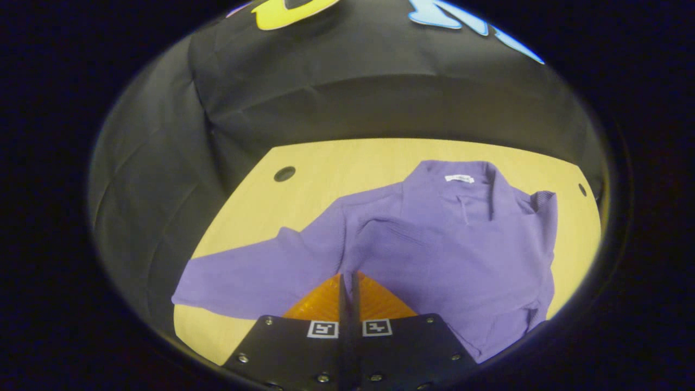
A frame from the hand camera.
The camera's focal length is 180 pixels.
How far do you reckon the light wood table at 326,168 is from point 345,249 in inches? Tell me briefly.
I get 8.5 inches.
How far off is point 345,249 from whoever took this picture in inches? Tell me briefly.
I'd estimate 8.3 inches.
How much distance lies between point 226,147 and point 307,175, point to point in inches? Tell me briefly.
That's roughly 20.6 inches.
Are the camera and the light wood table at 326,168 separated by more than 8 inches?
Yes.
In this picture, how far from the camera is point 400,197 in inches? Tell me briefly.
9.8 inches or so.
How far away does point 307,175 sit from the point where this was shot in inches? Tell me briefly.
Close to 14.2 inches.
